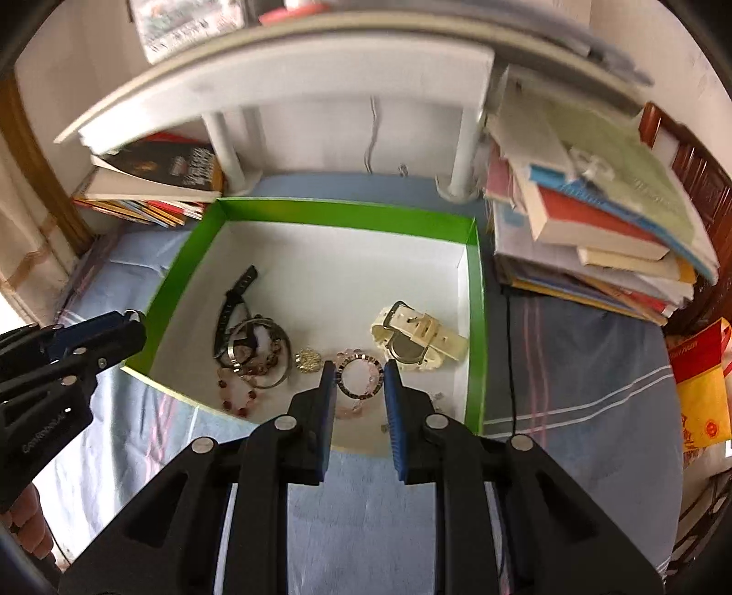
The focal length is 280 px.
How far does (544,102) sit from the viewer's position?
185 millimetres

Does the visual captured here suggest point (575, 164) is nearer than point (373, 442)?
Yes

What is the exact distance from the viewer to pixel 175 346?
0.768 feet

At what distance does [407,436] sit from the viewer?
0.072 metres

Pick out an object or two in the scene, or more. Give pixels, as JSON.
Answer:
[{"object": "black cable", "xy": [509, 348]}]

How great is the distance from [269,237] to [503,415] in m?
0.302

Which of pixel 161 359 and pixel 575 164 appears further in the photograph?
pixel 161 359

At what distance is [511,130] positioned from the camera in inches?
6.53

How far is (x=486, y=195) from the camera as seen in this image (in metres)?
0.230

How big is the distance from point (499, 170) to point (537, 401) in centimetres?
22.5

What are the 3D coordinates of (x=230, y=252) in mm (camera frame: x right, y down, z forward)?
(-155, -53, 303)

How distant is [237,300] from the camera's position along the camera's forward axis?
0.878 ft

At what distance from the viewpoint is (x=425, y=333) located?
19.7 centimetres

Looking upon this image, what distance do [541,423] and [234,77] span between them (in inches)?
12.80

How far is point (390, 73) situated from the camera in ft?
0.272

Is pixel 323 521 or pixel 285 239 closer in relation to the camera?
pixel 323 521

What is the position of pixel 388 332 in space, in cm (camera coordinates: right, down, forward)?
(2.2, 2.9, 23.6)

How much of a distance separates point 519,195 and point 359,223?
0.509 feet
